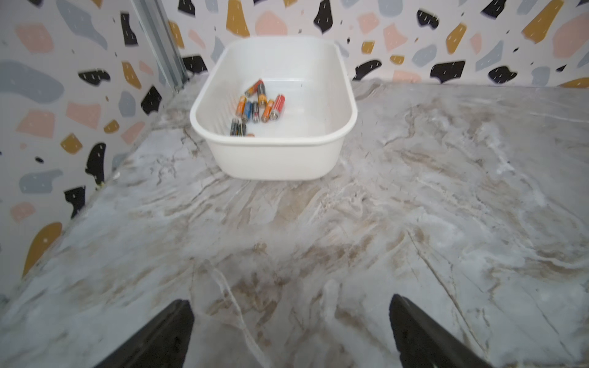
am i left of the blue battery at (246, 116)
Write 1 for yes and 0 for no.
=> 0
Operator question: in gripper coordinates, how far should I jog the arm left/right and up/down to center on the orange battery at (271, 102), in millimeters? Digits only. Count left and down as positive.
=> (30, -59)
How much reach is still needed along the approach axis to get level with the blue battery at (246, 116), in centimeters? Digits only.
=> 24.7
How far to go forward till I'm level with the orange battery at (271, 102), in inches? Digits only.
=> 10.7
